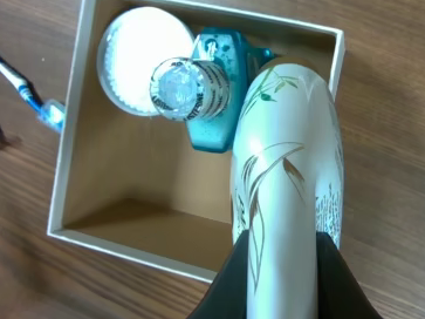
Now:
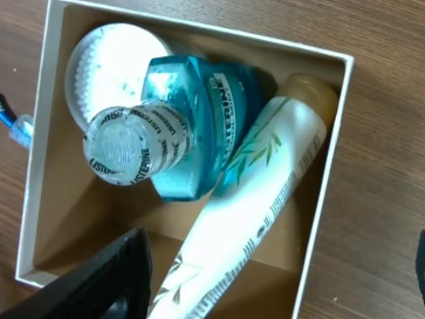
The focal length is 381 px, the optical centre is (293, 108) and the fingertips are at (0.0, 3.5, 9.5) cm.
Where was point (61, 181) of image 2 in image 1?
[87, 152]
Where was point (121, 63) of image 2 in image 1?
[146, 44]
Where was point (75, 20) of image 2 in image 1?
[105, 7]
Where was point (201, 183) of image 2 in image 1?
[229, 137]
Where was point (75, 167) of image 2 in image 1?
[99, 141]
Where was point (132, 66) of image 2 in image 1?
[159, 47]
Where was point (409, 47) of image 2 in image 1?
[396, 37]
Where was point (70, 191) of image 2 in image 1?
[95, 164]
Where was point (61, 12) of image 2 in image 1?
out of view
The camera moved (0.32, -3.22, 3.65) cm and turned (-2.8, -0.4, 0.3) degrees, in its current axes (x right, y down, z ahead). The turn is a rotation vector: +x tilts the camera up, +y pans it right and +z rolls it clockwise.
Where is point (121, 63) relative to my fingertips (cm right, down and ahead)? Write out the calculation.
Match in image 1: (146, 44)
Lens distortion: small
With the camera's turn undone = (146, 44) rotated by (2.8, 0.4, -0.3) degrees = (147, 26)
Shift in y = 26 − 63 = -37 px
Pixels from centre = 26 − 108 = -82 px
Depth = (focal length × move down − pixels from centre × move ahead) ÷ shift = (381 × (-3.22) − (-82) × 3.65) ÷ (-37) = (-1226.82 − (-299.3)) ÷ (-37) = -927.52 ÷ (-37) = 25.1 cm
Right of the camera = (x − centre x) × depth ÷ focal length = (121 − 293) × 25.1 ÷ 381 = -11.3 cm
Down from the camera = (y − centre y) × depth ÷ focal length = (63 − 108) × 25.1 ÷ 381 = -3.0 cm
From the fingertips = (right, down, depth) − fingertips = (-11.3, -3.0, 25.1) − (0.0, 3.5, 9.5) = (-11.3, -6.5, 15.6) cm
Between the fingers? no
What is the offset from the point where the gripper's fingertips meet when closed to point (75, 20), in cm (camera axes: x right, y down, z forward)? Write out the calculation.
Match in image 1: (105, 7)
Lens distortion: small
With the camera's turn undone = (105, 7) rotated by (2.8, 0.4, -0.3) degrees = (105, -12)
Shift in y = -12 − 20 = -32 px
Pixels from centre = -12 − 108 = -120 px
Depth = (focal length × move down − pixels from centre × move ahead) ÷ shift = (381 × (-3.22) − (-120) × 3.65) ÷ (-32) = (-1226.82 − (-438)) ÷ (-32) = -788.82 ÷ (-32) = 24.7 cm
Right of the camera = (x − centre x) × depth ÷ focal length = (75 − 293) × 24.7 ÷ 381 = -14.1 cm
Down from the camera = (y − centre y) × depth ÷ focal length = (20 − 108) × 24.7 ÷ 381 = -5.7 cm
From the fingertips = (right, down, depth) − fingertips = (-14.1, -5.7, 24.7) − (0.0, 3.5, 9.5) = (-14.1, -9.2, 15.2) cm
Between the fingers? no
